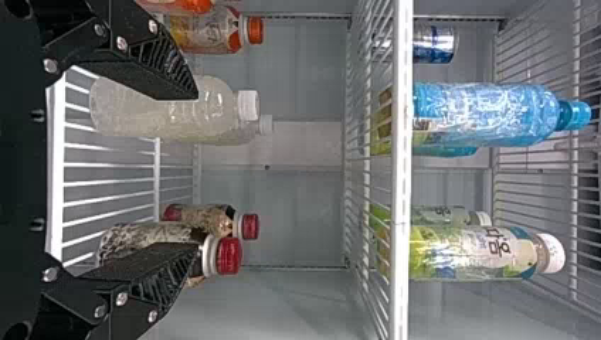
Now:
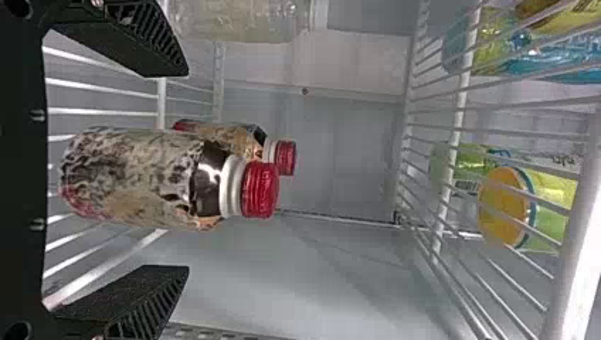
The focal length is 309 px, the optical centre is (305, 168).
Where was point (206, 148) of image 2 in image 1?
[192, 233]
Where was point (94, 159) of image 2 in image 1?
[121, 247]
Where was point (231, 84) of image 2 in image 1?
[207, 166]
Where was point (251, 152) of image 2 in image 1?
[224, 225]
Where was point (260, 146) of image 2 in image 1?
[230, 220]
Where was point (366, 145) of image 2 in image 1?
[318, 205]
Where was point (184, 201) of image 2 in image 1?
hidden
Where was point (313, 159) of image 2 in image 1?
[278, 220]
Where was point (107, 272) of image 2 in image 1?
hidden
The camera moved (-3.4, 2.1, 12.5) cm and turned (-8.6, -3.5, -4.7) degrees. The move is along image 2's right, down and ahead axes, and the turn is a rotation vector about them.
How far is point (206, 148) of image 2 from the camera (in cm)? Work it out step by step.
Same point in image 1: (192, 233)
Lens distortion: small
Without the rotation = (192, 233) rotated by (8.6, 3.5, 4.7) degrees = (212, 177)
Shift in y = 177 - 148 = 29 px
Pixels from centre = 177 - 168 = 9 px
Depth = (focal length · move down - pixels from centre · move ahead) / shift = (309 · 2.1 - 9 · 12.5) / 29 = (648.9 - 112.5) / 29 = 536.4 / 29 = 18.5 cm
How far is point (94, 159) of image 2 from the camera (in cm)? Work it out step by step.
Same point in image 1: (121, 247)
Lens distortion: small
Without the rotation = (121, 247) rotated by (8.6, 3.5, 4.7) degrees = (146, 184)
Shift in x = 146 - 94 = 52 px
Pixels from centre = 146 - 305 = -159 px
Depth = (focal length · move right - pixels from centre · move ahead) / shift = (309 · (-3.4) - (-159) · 12.5) / 52 = (-1050.6 - (-1987.5)) / 52 = 936.9 / 52 = 18.0 cm
